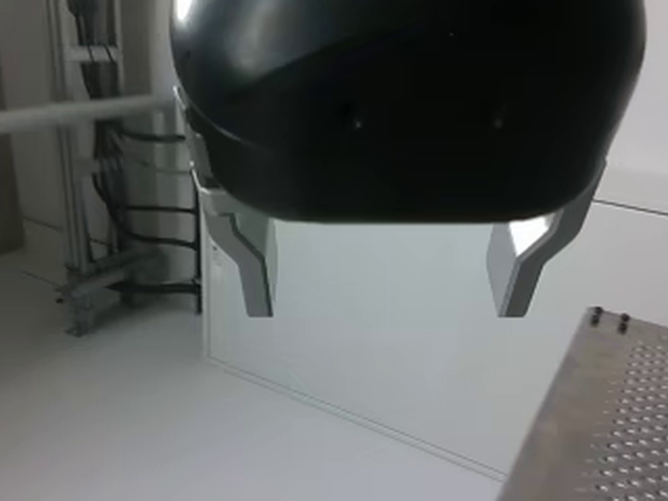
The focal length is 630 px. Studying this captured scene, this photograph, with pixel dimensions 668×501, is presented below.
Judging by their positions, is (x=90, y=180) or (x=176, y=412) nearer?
(x=176, y=412)

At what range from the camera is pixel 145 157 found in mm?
1928

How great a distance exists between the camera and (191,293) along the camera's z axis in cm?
205.0

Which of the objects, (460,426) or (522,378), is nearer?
(522,378)

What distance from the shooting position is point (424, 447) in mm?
1534

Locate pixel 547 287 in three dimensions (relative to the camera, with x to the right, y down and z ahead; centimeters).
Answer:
(43.2, 7.4, 127.8)

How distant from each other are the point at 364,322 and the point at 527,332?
0.39 metres

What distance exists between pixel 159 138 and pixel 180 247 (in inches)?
13.64

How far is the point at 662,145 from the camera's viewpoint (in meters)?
1.21

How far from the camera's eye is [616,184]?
4.042 feet

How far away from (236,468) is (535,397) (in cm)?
68.4

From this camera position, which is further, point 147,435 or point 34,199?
point 34,199

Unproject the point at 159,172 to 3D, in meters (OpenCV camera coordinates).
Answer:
(-0.522, -0.234, 1.914)

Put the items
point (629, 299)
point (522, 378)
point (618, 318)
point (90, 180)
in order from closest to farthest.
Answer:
1. point (618, 318)
2. point (629, 299)
3. point (522, 378)
4. point (90, 180)

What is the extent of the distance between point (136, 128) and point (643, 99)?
4.464ft

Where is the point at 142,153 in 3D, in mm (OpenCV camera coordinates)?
(-576, -292, 1931)

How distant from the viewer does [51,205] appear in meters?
2.32

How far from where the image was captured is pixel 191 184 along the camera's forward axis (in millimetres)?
1906

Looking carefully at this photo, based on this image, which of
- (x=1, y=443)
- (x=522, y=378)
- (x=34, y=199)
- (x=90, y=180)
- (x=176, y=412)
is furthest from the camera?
(x=34, y=199)

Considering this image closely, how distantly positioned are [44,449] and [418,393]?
0.87 metres

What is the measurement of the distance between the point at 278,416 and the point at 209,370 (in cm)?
29.2

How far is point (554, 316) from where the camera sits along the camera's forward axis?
4.228ft

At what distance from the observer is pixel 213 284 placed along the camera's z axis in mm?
1748
